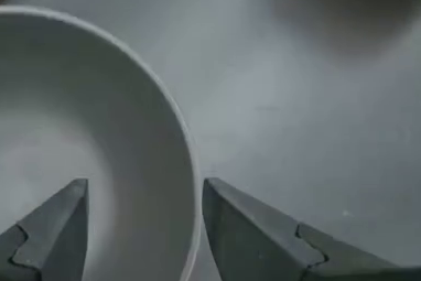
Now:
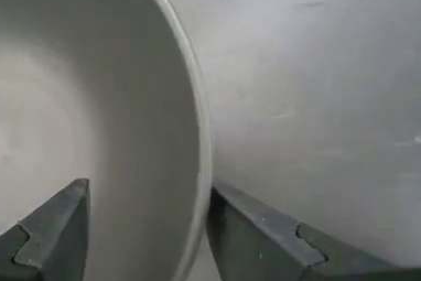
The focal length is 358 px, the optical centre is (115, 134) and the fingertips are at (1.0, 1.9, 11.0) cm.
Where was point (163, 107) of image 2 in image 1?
[160, 167]
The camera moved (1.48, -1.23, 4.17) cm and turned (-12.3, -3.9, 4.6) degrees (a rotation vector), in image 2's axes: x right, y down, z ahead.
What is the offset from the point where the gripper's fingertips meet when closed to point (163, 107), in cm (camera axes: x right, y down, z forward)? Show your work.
Match in image 1: (160, 167)
Lens distortion: small
Without the rotation = (160, 167) rotated by (12.3, 3.9, -4.6) degrees = (185, 85)
Shift in x = 185 − 163 = 22 px
Pixels from centre = 185 − 115 = 70 px
Depth = (focal length × move right − pixels from centre × move ahead) / shift = (358 × 1.48 − 70 × 4.17) / 22 = (529.84 − 291.9) / 22 = 237.94 / 22 = 10.8 cm
Right of the camera = (x − centre x) × depth / focal length = (163 − 115) × 10.8 / 358 = 1.4 cm
Down from the camera = (y − centre y) × depth / focal length = (107 − 134) × 10.8 / 358 = -0.8 cm
From the fingertips = (right, down, depth) − fingertips = (1.4, -0.8, 10.8) − (1.0, 1.9, 11.0) = (0.4, -2.7, -0.2) cm
Would closing now pinch that exact spot? no
